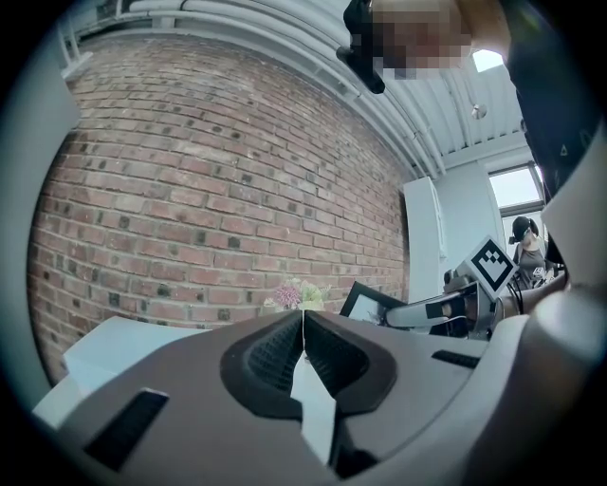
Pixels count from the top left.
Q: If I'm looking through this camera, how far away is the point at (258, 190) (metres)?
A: roughly 0.513 m
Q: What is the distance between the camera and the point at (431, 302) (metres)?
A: roughly 0.138 m
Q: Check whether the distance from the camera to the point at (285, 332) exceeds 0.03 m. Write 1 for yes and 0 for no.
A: 1
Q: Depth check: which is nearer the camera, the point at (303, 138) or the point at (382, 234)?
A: the point at (303, 138)
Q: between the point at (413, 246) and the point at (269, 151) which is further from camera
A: the point at (413, 246)
